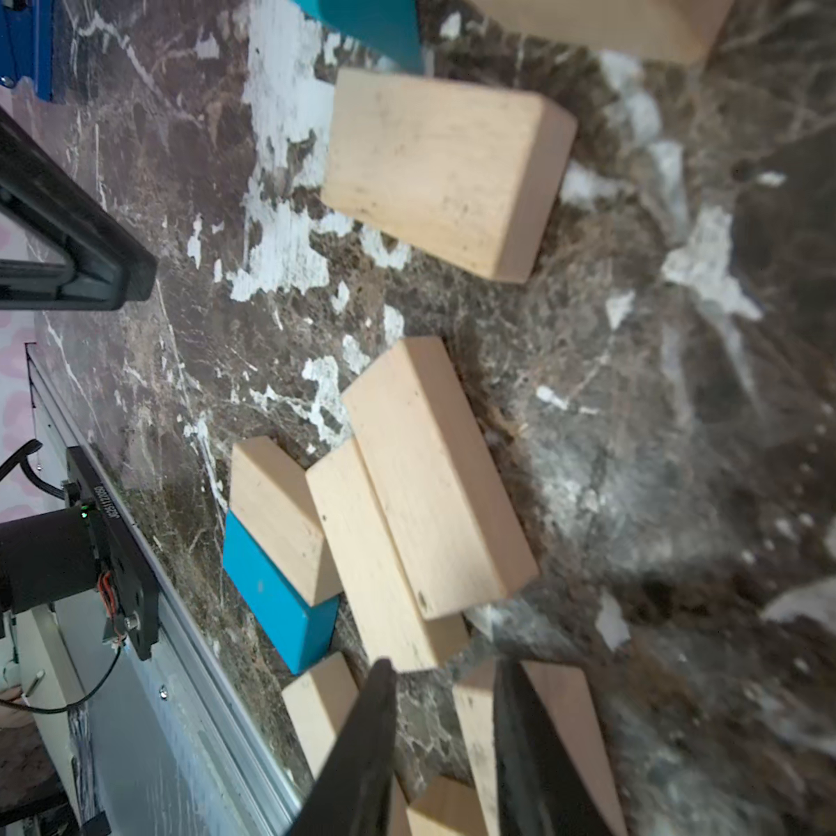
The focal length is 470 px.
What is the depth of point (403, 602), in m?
0.121
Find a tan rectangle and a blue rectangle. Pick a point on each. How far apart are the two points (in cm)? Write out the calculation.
Tan rectangle: pixel (448, 155), depth ≈ 9.3 cm
Blue rectangle: pixel (299, 628), depth ≈ 16.2 cm
Difference across the image ≈ 12.6 cm
Depth difference = 16.2 - 9.3 = 6.9 cm
Total distance = sqrt(difference across the image^2 + depth difference^2) = sqrt(12.6^2 + 6.9^2) = 14.4 cm
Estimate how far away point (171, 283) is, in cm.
23.4
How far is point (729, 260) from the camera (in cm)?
7.6
